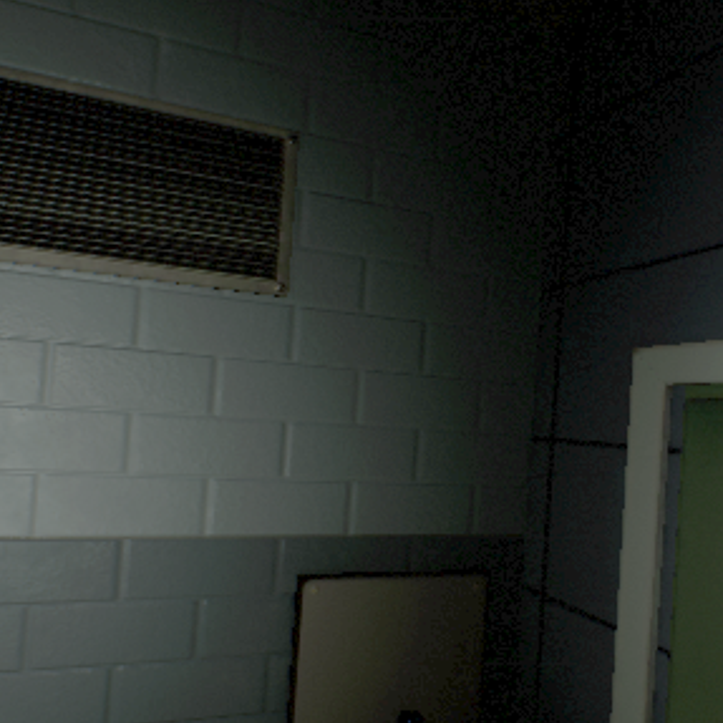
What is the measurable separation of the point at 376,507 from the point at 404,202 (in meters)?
0.93

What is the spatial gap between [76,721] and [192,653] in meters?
0.31

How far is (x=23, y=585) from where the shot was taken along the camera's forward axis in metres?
2.19

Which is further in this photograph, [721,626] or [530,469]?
[530,469]

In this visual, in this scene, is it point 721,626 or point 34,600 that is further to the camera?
point 34,600

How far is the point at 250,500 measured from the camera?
7.70 feet

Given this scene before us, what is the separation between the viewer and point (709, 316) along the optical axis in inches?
70.6

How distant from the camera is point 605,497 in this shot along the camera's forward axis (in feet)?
7.02

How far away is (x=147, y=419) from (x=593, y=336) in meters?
1.25

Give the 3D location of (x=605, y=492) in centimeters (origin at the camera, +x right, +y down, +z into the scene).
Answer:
(68, 37, 214)

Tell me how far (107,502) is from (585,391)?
52.6 inches

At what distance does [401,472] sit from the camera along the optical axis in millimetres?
2469

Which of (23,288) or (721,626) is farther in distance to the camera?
(23,288)

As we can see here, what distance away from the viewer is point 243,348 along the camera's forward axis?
7.75ft

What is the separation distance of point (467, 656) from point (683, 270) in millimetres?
1369

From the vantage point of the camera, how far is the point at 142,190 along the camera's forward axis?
2.31 m

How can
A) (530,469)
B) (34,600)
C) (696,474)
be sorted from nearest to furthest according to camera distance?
(696,474)
(34,600)
(530,469)

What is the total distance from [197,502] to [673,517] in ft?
4.19

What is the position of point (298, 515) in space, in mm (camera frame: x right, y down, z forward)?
(-163, 452, 2381)

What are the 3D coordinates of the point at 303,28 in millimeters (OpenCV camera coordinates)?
(-140, -945, 2455)

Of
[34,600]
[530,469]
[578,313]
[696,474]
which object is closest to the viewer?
[696,474]

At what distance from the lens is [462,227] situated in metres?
2.56

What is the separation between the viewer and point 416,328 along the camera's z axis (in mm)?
2504
